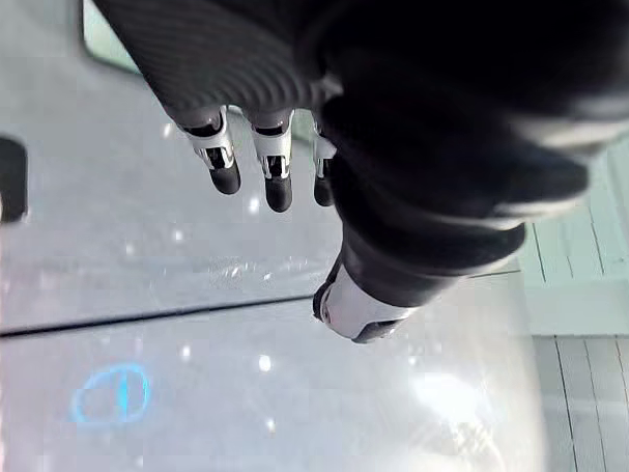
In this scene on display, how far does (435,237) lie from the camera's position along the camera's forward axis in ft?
0.228

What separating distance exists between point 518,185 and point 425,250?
0.023m

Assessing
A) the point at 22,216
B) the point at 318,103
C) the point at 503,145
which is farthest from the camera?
the point at 22,216

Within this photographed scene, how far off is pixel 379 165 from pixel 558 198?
0.107 feet

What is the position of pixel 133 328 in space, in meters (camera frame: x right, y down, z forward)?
(-0.137, 0.070, 0.235)

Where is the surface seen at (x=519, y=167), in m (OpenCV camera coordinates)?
(0.035, -0.012, 0.054)

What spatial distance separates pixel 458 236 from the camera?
0.068 m

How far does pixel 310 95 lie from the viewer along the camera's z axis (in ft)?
0.243

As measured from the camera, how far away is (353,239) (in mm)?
85

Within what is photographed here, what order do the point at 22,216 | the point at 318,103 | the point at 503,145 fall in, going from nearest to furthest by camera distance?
the point at 503,145
the point at 318,103
the point at 22,216

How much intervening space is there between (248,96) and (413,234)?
54 millimetres

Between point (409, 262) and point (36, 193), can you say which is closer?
point (409, 262)

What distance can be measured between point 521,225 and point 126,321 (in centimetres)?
25.7

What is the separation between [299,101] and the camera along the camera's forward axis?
0.078 m

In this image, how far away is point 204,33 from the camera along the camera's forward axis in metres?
0.067

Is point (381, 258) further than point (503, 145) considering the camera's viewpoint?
Yes

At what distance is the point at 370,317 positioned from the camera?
0.109 meters

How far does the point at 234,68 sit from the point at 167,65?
1.8 centimetres

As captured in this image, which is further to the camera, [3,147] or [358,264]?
[3,147]

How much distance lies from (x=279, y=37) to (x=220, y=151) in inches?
4.03

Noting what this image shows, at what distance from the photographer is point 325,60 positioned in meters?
0.063

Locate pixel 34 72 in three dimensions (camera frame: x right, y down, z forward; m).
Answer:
(-0.199, -0.116, 0.226)

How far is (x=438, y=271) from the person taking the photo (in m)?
0.075
